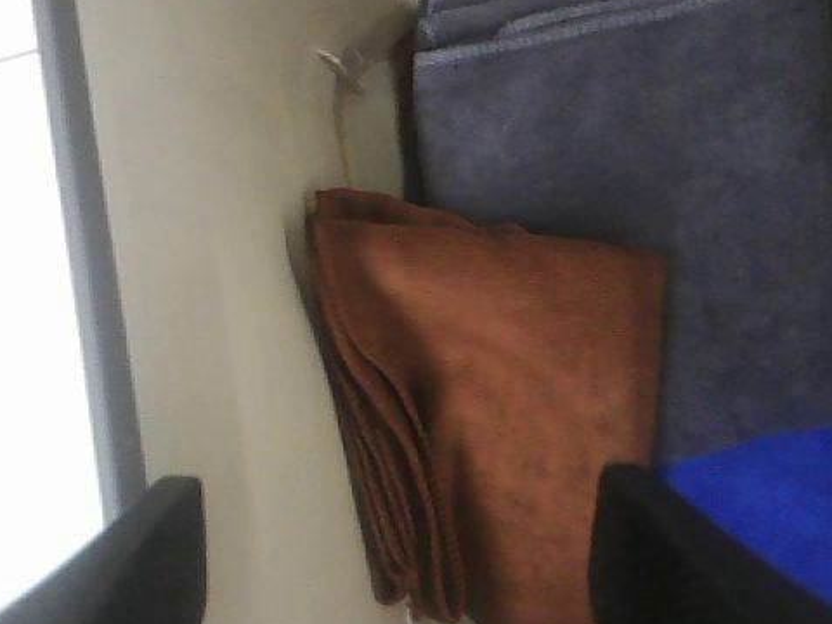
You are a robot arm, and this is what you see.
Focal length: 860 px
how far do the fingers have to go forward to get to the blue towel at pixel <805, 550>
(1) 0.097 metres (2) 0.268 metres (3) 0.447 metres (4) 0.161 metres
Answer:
(4) 0.161 metres
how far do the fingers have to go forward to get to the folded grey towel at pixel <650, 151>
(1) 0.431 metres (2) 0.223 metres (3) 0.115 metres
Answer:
(2) 0.223 metres
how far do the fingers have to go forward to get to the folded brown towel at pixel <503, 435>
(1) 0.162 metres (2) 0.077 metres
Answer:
(1) 0.162 metres
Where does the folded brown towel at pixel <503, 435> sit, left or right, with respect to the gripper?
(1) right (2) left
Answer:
(1) right
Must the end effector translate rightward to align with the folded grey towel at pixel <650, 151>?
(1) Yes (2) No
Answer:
(1) Yes
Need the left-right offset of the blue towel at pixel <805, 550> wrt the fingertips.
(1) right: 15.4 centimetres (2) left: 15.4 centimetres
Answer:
(1) right: 15.4 centimetres
